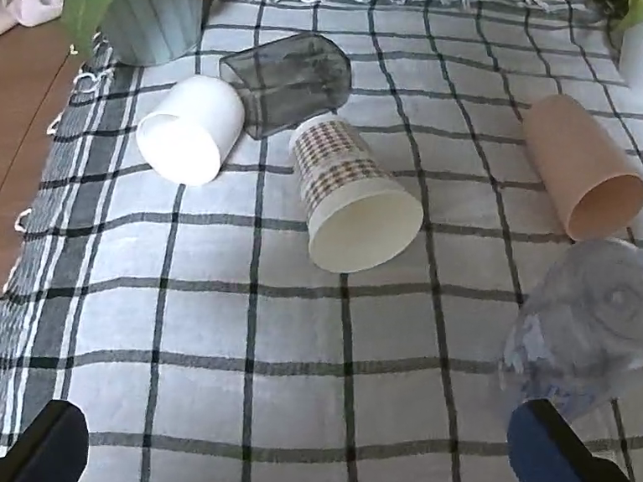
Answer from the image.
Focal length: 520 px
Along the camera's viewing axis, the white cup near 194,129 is 13 inches out.
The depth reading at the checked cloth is 11 inches.
